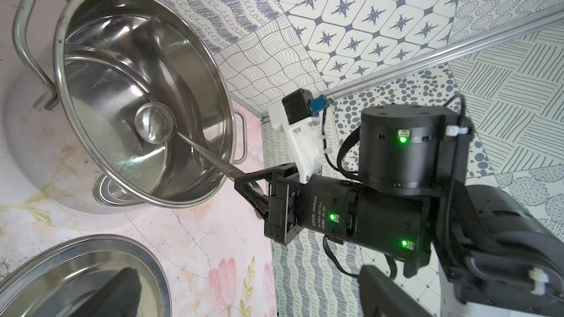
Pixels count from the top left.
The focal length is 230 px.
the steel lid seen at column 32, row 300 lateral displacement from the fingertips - Left 24.6 cm.
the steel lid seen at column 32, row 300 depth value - 26.3 cm.
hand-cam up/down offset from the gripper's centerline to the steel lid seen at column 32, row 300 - Down 17.5 cm.
